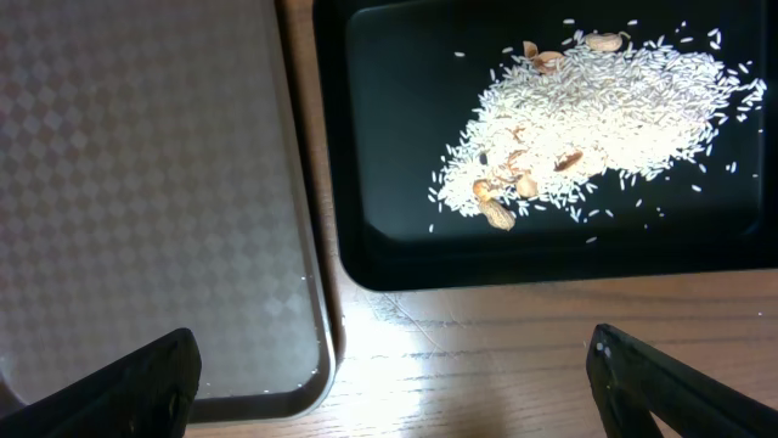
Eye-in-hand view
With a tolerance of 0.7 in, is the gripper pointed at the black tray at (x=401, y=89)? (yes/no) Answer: no
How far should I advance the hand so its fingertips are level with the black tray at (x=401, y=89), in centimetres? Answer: Only counting the approach direction, the black tray at (x=401, y=89) is forward of the fingertip plane by 19.6 cm.
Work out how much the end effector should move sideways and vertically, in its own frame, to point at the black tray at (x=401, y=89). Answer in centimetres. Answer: In the gripper's frame, pointing the fingers straight at the black tray at (x=401, y=89) calls for a shift of 0.9 cm to the right and 4.0 cm up.
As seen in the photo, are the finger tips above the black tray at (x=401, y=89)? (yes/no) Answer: No.
